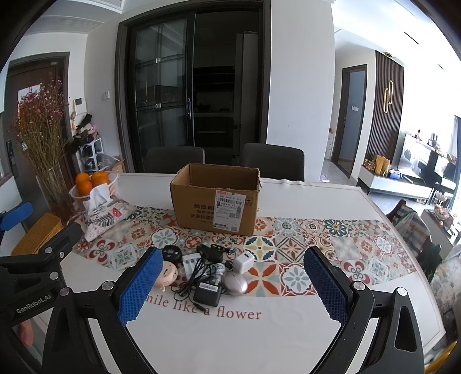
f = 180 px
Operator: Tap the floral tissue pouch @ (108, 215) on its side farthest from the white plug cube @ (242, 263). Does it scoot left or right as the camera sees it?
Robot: Right
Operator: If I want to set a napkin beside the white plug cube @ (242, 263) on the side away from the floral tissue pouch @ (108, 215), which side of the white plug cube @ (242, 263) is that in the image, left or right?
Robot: Right
